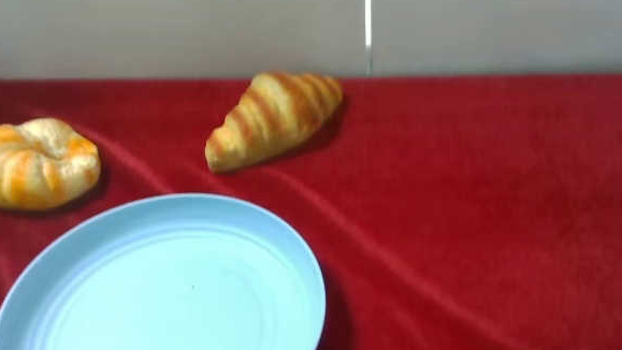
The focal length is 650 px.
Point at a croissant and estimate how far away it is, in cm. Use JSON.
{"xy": [275, 119], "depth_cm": 57.5}
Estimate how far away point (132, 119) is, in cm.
63.8
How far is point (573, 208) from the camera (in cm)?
52.8
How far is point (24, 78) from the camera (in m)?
0.718
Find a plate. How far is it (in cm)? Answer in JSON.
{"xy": [160, 327], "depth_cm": 46.8}
